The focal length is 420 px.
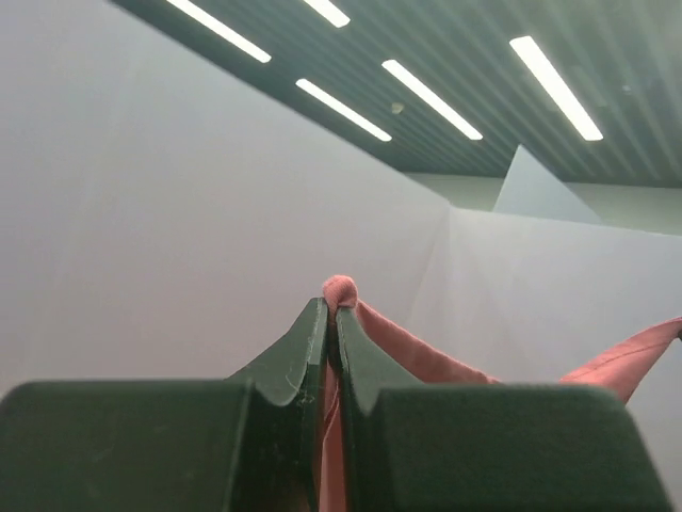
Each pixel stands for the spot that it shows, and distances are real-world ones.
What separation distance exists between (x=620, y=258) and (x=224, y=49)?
348.2cm

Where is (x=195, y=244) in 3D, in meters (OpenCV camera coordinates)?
(-0.257, -0.028, 0.783)

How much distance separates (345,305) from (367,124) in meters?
4.069

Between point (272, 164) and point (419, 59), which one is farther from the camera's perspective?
point (419, 59)

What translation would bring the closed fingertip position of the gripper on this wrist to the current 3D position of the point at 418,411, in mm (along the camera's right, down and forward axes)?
(8, -6, -117)

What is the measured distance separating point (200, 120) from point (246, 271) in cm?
30.1

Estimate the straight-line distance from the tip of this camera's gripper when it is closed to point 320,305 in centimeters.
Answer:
1.2

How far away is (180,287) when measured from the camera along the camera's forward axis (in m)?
0.781

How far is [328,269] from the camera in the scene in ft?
3.200

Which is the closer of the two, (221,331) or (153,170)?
(153,170)

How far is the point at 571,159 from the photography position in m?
3.385

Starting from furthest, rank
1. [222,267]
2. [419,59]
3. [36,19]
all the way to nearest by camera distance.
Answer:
[419,59], [222,267], [36,19]

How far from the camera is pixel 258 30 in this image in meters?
2.979

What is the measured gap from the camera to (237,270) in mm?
842

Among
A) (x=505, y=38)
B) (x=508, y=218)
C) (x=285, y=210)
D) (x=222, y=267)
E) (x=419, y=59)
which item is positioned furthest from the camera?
(x=419, y=59)

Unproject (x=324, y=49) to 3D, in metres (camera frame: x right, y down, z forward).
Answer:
(-0.059, -1.501, 2.969)

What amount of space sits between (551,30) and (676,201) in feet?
6.410

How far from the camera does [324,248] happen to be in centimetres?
95.9

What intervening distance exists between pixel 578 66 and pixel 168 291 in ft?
8.582

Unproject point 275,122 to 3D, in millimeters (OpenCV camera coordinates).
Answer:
(-115, -276, 838)

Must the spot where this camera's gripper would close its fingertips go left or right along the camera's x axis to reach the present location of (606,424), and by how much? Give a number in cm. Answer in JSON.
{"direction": "right", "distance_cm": 2.3}

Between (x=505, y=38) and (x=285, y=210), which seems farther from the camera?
(x=505, y=38)

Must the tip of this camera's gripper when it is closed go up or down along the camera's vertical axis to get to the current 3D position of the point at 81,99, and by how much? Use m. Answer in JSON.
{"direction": "up", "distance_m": 0.266}

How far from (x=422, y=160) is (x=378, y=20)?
207.7 cm

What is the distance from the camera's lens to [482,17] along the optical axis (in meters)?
2.225

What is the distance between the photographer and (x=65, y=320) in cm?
68.1

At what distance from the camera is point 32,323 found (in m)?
0.655
